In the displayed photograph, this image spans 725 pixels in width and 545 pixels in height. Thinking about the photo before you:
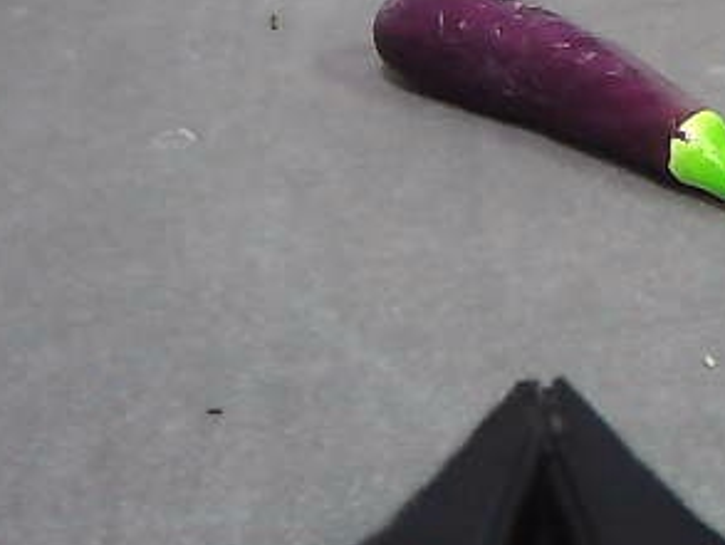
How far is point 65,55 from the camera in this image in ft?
1.594

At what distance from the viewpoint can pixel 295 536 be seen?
27.0 centimetres

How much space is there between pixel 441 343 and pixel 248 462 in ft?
0.202

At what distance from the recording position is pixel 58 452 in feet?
0.988

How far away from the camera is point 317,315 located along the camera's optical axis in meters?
0.332

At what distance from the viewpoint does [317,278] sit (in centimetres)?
34.6

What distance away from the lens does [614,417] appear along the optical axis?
0.933ft

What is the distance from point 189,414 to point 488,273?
94 mm

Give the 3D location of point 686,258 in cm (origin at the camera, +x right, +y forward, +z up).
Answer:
(9.8, 33.2, 0.4)

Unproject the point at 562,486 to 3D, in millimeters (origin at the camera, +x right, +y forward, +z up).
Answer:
(18, 102, -19)

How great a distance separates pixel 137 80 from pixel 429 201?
151 millimetres

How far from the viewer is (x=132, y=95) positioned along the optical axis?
45.2cm

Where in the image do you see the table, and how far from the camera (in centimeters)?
(28, 239), 38.0 centimeters

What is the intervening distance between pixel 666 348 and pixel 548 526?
0.661ft

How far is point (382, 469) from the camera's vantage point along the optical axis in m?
0.281

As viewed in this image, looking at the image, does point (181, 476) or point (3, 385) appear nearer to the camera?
point (181, 476)

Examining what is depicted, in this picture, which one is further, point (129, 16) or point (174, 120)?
point (129, 16)

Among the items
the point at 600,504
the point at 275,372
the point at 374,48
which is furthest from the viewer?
the point at 374,48
